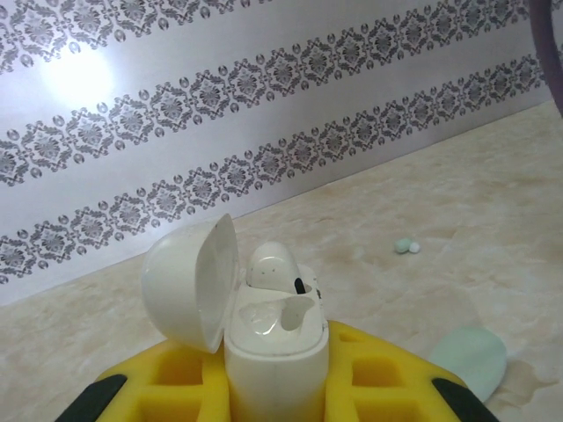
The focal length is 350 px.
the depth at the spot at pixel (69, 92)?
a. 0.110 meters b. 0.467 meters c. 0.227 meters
b. 0.467 meters
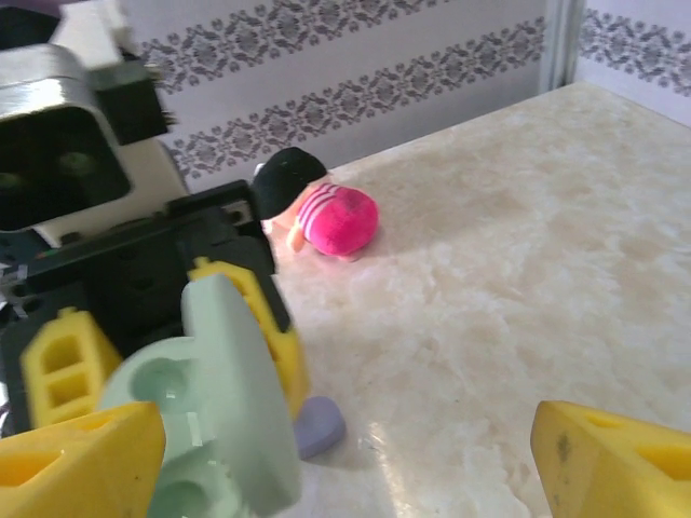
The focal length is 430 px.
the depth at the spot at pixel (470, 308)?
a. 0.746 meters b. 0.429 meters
b. 0.429 meters
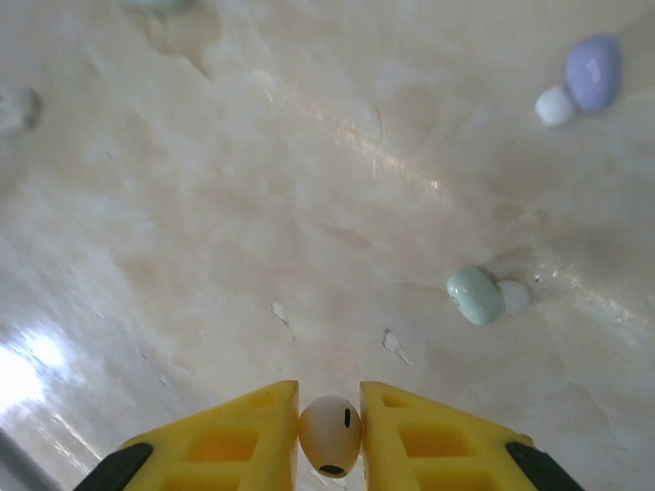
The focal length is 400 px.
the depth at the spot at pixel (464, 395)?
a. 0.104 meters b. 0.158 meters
b. 0.158 meters
